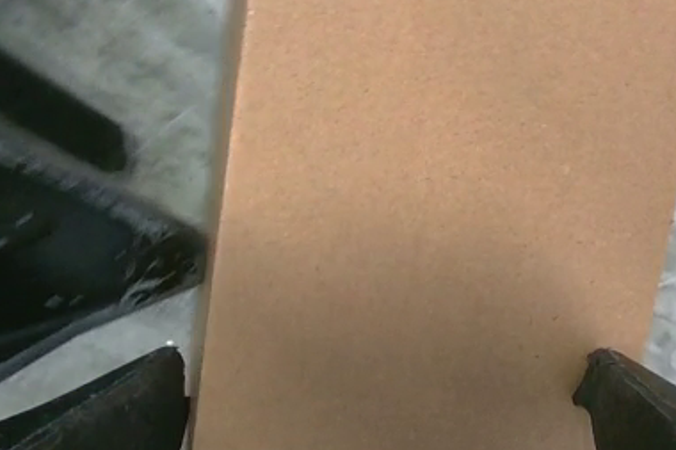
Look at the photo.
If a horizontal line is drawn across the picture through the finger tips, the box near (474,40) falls above it.
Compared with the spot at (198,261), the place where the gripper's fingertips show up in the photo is lower.
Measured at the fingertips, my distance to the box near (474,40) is 0.07 meters.
